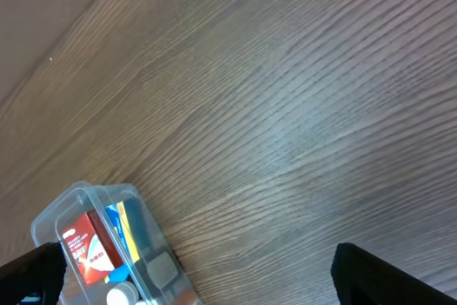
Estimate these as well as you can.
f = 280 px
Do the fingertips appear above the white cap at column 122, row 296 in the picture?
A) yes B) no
A
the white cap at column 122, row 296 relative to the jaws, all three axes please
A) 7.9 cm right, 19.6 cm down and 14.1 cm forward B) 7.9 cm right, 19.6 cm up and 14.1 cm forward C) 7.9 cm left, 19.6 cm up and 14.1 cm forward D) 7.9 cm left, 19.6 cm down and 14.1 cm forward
D
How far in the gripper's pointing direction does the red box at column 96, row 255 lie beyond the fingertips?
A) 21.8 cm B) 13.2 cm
A
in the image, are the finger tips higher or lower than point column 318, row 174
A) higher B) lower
B
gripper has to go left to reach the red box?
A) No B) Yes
B
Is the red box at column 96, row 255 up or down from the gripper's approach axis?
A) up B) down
B
